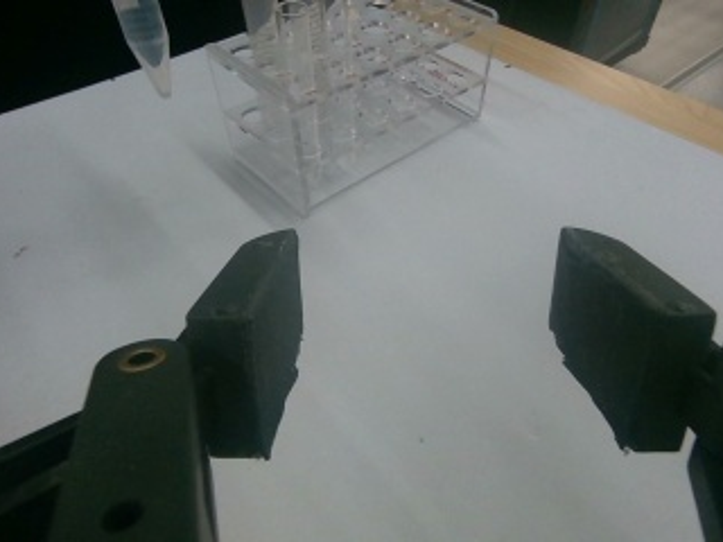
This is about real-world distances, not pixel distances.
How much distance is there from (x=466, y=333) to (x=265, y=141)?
150 millimetres

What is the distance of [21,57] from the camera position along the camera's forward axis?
446 mm

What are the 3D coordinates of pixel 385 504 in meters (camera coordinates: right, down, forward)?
(0.009, 0.086, 0.180)

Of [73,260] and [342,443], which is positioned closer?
[342,443]

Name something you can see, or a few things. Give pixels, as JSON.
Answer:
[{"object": "clear rack", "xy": [349, 95]}]

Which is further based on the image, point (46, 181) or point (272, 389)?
point (46, 181)

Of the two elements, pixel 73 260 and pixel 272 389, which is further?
pixel 73 260

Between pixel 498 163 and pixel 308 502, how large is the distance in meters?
0.228

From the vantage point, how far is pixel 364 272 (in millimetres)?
255

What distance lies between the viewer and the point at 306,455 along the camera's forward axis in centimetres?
19.4

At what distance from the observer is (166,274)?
0.849 feet

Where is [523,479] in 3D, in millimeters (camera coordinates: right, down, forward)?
(62, 80, 183)

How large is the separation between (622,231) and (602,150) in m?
0.079

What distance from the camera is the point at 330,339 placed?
229 millimetres

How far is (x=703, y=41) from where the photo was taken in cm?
190.6

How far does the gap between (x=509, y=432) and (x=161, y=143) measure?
0.283 m

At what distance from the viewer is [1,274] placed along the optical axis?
0.862ft

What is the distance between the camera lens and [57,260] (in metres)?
0.268
